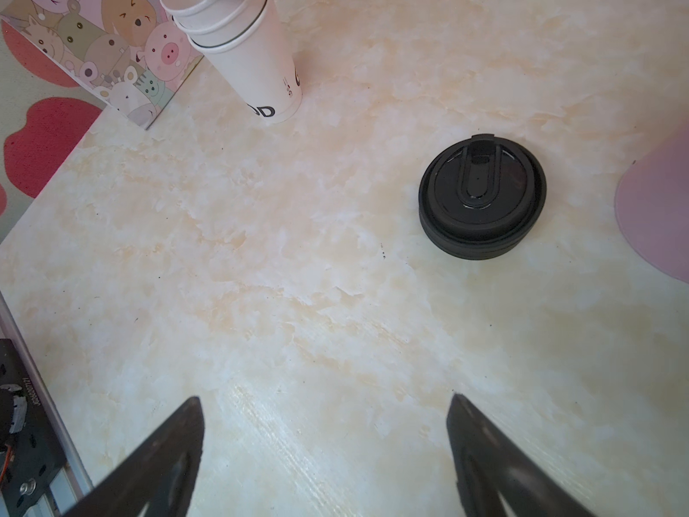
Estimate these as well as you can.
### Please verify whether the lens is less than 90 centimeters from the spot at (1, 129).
Yep

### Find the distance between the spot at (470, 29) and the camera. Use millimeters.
Somewhere near 318 millimeters.

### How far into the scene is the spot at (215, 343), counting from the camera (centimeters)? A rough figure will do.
Roughly 29 centimeters from the viewpoint.

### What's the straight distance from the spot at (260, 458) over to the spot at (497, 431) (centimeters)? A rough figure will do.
Straight line: 24 centimeters.

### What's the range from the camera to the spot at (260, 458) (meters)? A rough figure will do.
Around 0.25 meters.

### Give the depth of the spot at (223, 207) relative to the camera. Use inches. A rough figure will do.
Roughly 13 inches from the viewpoint.

